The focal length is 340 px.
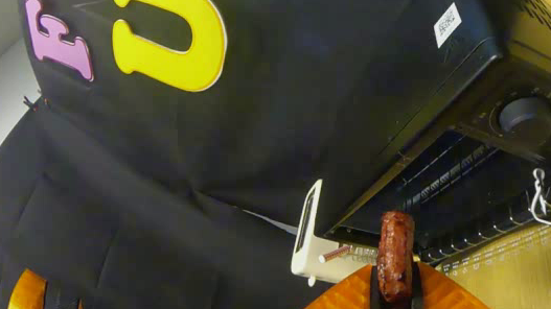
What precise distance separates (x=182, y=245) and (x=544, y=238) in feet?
3.646

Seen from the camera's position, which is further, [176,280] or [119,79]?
[176,280]

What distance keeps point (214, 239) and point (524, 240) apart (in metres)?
0.922

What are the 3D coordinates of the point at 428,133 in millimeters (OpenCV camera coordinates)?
(99, -15, 204)

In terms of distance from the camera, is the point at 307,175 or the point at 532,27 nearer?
the point at 532,27

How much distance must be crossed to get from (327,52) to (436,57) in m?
0.344

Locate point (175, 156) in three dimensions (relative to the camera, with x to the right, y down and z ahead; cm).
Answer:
(-30.4, 1.0, 97.6)

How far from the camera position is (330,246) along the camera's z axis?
615 millimetres

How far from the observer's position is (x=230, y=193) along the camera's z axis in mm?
1038

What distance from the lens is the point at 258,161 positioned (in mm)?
859

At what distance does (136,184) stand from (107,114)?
1.003ft

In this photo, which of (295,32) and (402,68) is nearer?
(402,68)

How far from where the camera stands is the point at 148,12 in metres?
0.572

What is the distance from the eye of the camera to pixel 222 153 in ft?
2.918

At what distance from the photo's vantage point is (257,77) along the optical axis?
63.6 cm

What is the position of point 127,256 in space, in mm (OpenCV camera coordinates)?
(-687, 496, 1315)

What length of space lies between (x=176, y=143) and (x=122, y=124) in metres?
0.186

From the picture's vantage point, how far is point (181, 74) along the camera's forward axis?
27.15 inches

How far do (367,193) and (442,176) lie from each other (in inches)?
7.82

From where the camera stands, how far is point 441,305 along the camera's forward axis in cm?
9.4

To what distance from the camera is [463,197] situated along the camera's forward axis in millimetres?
380

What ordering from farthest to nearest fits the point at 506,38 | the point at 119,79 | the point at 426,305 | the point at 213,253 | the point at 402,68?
the point at 213,253
the point at 119,79
the point at 402,68
the point at 506,38
the point at 426,305

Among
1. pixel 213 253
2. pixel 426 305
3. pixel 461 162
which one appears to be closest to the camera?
pixel 426 305
